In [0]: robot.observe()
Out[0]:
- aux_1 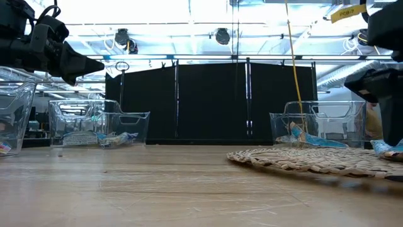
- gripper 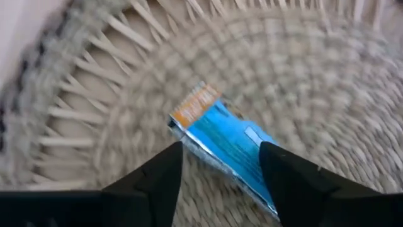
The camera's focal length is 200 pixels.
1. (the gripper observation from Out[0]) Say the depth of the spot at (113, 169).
0.132 m.
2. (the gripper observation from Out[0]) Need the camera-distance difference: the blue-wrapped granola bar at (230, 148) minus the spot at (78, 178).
-0.022 m.
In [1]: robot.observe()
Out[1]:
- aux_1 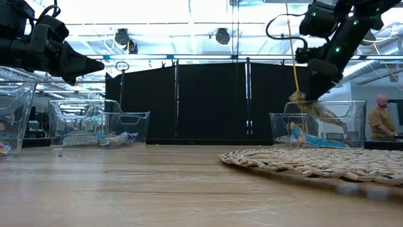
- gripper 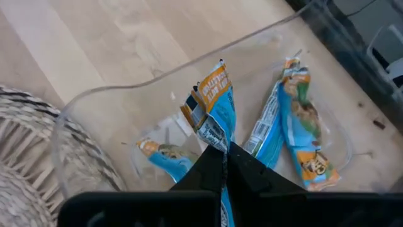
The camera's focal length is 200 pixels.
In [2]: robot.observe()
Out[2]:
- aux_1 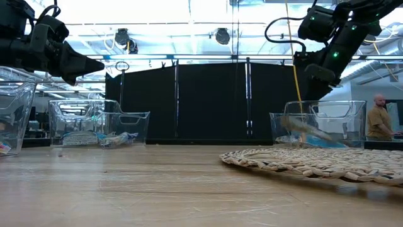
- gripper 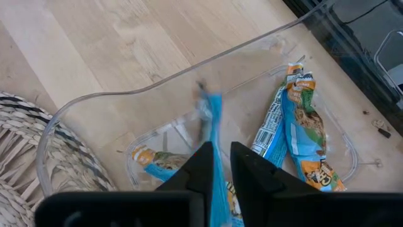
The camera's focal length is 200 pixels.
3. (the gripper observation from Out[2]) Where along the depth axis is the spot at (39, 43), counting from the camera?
0.220 m.
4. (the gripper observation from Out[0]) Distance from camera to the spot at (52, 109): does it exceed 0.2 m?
No.
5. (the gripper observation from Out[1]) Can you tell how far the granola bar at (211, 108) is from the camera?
0.094 m.
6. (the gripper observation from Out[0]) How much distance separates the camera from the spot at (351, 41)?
0.148 m.
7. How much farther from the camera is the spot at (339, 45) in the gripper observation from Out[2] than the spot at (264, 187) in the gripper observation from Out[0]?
0.161 m.
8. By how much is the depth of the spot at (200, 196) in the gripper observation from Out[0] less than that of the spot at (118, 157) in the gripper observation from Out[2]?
0.073 m.
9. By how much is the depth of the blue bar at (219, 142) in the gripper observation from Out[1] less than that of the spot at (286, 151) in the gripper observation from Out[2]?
0.119 m.
